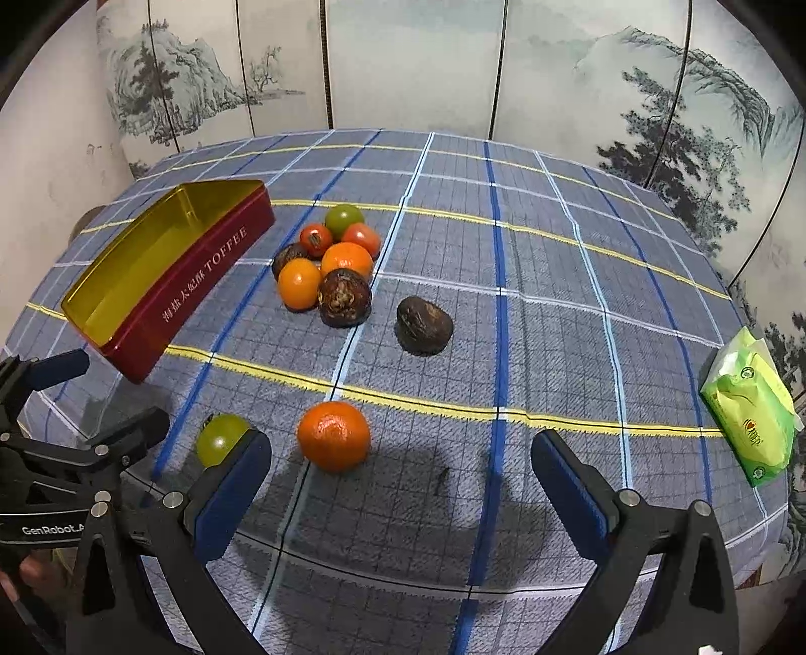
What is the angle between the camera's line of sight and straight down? About 38 degrees
